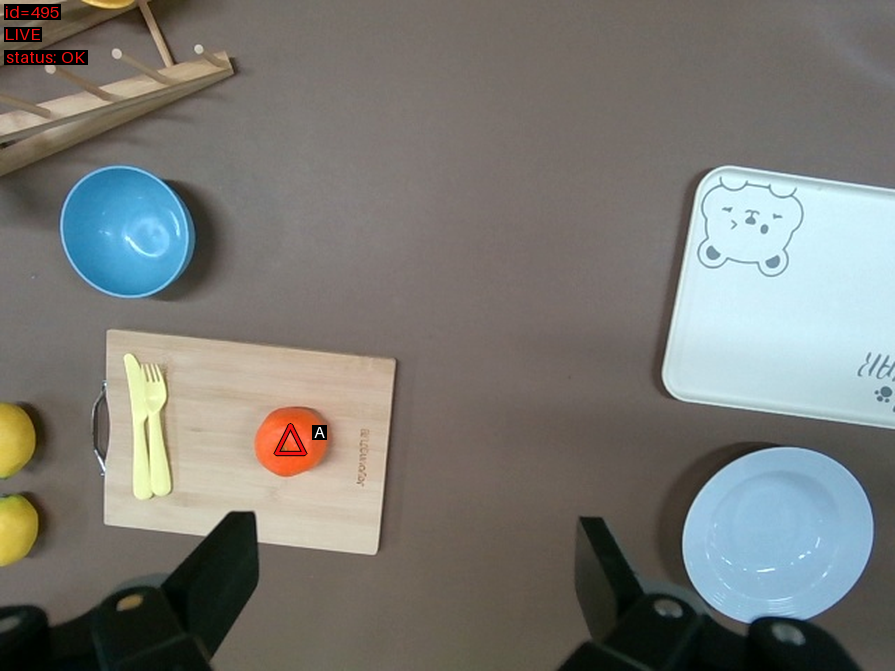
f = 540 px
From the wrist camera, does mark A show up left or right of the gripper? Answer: left
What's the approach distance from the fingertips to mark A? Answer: 39.7 centimeters
